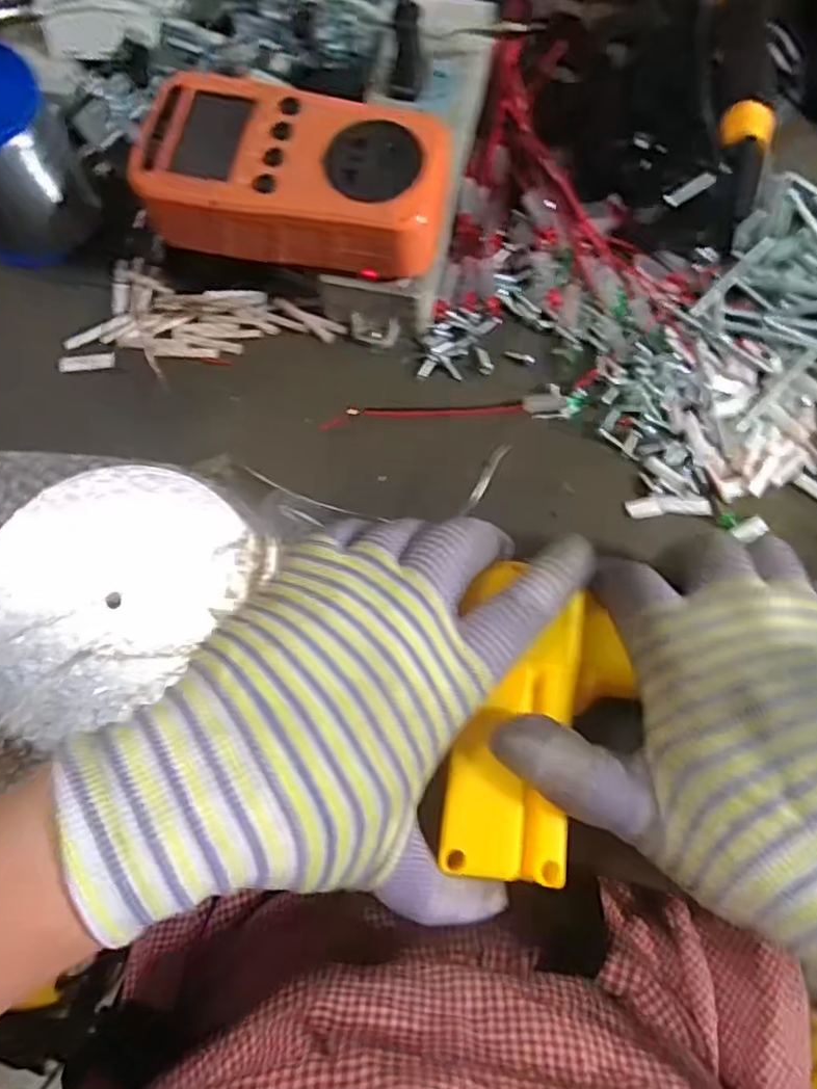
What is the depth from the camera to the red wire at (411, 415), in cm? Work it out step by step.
Edges: (329, 421), (525, 405)
Actual size parallel to the image plane ≈ 9.6 cm
Apparent size = √((525 - 329)² + (421 - 405)²) = 197 px
Focal length ≈ 620 px
Distance = focal length · actual size / apparent size = 620 · 9.6 / 197 = 30.2 cm
